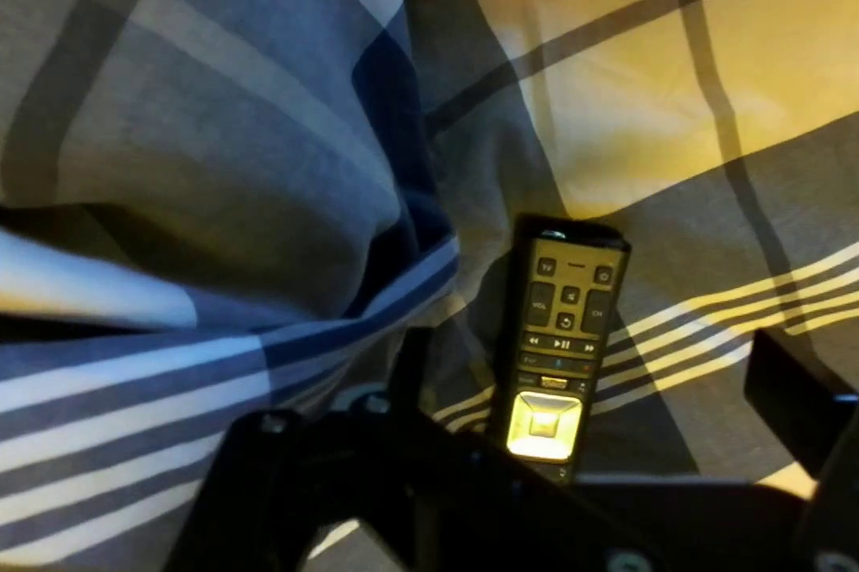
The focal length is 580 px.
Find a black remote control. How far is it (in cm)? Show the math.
Pixel: (571, 255)
Edge pixels: (502, 335), (600, 359)
Size in the image = sqrt((600 - 502)^2 + (359 - 335)^2) = 101 px
Real size ≈ 4.7 cm
Depth = focal length * real size / size in the image = 580 * 4.7 / 101 = 27.0 cm
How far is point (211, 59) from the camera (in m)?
0.13
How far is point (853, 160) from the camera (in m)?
0.26
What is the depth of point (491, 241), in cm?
26.5
